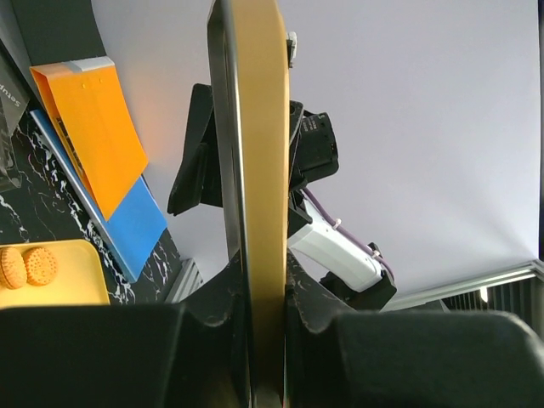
Q: camera to pixel (108, 105) distance pls
A: 66.1 cm
Q: From this vantage point, how far off is pixel (490, 78)?
A: 75.9 cm
Q: Which one is less deep in the scene, pixel (350, 47) or pixel (245, 315)?
A: pixel (245, 315)
Q: As seen in the photo, which lies farther from the camera: pixel (127, 287) or pixel (161, 189)?
A: pixel (161, 189)
Q: Estimate the distance from the camera to pixel (130, 218).
A: 64.4 cm
Q: How far is it from pixel (350, 47) over to pixel (127, 287)?
A: 67.8 cm
